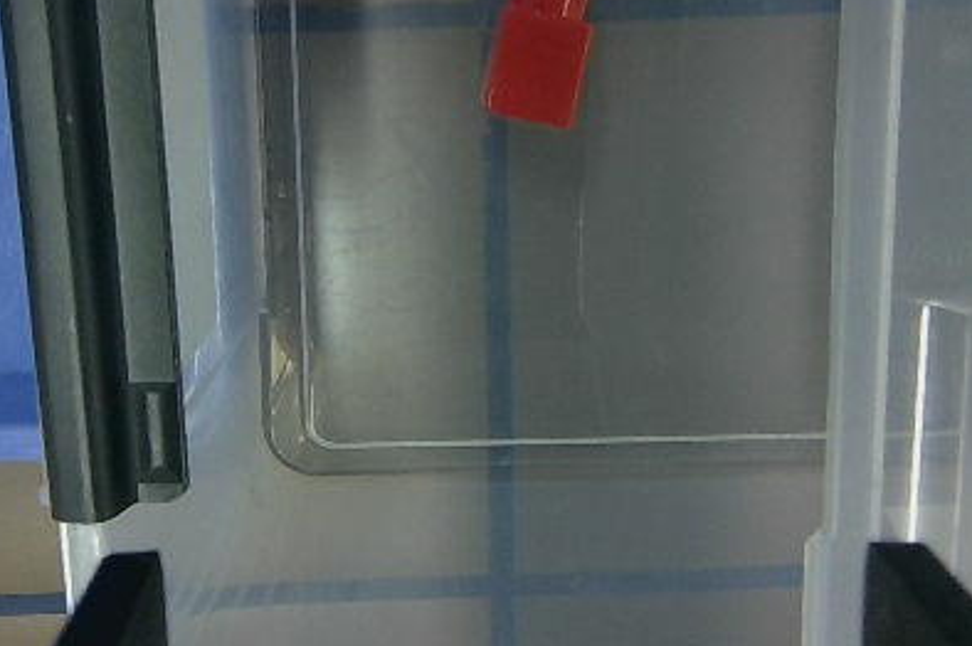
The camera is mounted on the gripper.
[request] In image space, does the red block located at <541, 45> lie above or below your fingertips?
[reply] The red block located at <541, 45> appears above the fingertips in the frame.
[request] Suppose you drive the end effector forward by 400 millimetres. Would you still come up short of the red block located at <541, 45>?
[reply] No.
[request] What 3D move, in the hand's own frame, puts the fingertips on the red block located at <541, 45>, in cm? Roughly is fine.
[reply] It's 3 centimetres to the right, 7 centimetres up and 23 centimetres forward.
